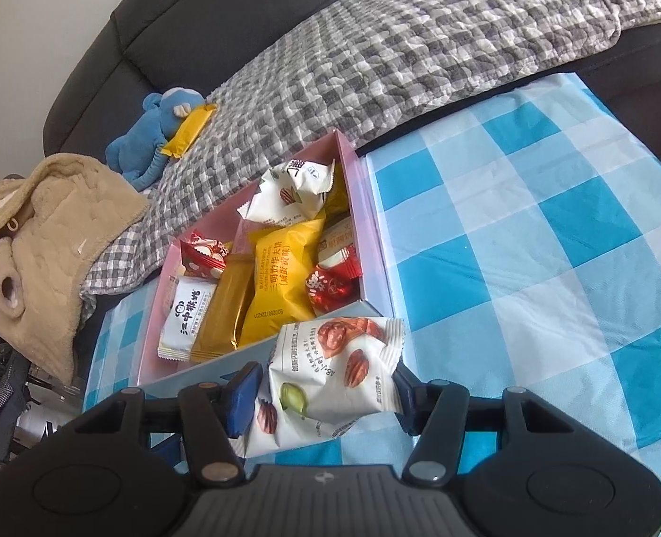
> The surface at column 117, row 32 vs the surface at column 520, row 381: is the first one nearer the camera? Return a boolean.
false
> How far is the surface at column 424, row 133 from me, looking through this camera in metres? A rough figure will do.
0.32
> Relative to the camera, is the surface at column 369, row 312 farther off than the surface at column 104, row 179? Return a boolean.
false
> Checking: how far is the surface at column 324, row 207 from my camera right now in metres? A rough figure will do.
0.29
